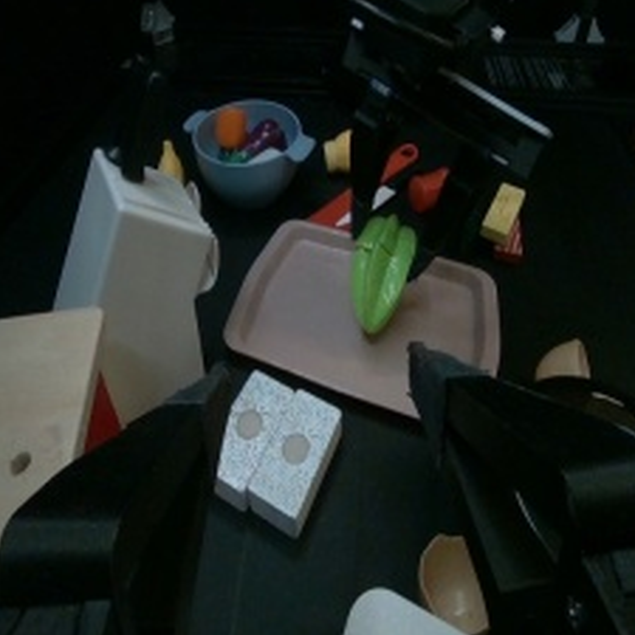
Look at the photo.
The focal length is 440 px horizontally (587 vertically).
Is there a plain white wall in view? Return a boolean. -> False
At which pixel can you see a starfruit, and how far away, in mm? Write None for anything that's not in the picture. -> (382, 280), 415 millimetres
